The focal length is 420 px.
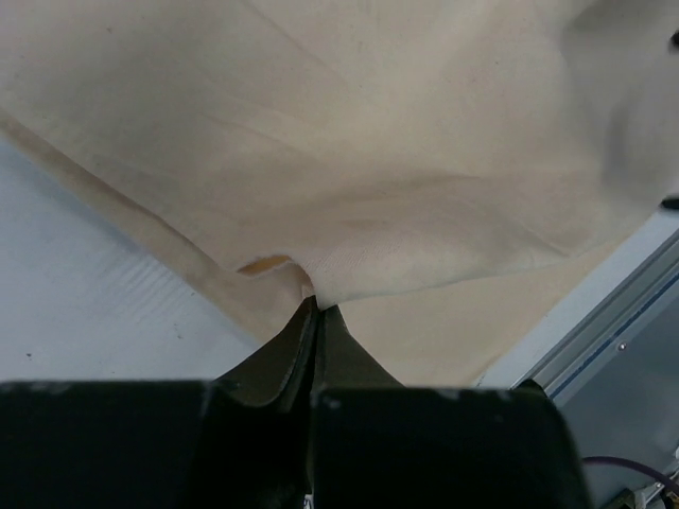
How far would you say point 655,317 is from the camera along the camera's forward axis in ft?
1.297

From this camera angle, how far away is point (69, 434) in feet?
0.101

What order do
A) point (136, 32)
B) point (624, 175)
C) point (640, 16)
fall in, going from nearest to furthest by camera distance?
point (136, 32)
point (640, 16)
point (624, 175)

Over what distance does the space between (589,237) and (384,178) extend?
144mm

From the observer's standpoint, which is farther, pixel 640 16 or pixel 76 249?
pixel 640 16

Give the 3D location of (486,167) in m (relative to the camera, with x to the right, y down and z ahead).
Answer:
(0.081, -0.050, 0.225)

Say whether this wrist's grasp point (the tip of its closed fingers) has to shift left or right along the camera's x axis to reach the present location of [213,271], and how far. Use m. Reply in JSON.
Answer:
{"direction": "left", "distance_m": 0.050}

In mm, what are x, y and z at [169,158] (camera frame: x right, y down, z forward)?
(-64, -38, 158)

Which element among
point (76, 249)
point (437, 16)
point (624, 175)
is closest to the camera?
point (76, 249)

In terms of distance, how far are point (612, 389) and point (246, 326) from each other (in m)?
0.411

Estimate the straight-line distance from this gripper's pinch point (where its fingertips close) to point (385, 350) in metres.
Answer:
0.117

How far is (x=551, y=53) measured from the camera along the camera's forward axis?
8.37 inches

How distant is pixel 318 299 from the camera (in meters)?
0.140

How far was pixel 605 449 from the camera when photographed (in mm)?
491

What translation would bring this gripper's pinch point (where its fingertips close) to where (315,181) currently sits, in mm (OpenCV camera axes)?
(-5, -52, 38)

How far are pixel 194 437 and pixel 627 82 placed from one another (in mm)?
294

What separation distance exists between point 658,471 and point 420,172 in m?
0.706

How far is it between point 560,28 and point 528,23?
2.2cm

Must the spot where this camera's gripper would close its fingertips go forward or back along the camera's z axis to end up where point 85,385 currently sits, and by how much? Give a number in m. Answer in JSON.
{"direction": "back", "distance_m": 0.116}

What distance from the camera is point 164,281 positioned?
178 millimetres

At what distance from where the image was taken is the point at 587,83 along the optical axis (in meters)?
0.230

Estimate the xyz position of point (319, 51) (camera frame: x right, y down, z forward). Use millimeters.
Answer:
(-7, -83, 165)

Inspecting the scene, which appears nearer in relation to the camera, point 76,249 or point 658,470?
point 76,249

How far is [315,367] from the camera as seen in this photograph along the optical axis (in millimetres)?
87

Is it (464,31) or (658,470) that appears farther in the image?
(658,470)

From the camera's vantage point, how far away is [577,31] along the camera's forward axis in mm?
213

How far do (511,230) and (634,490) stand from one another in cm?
63.5
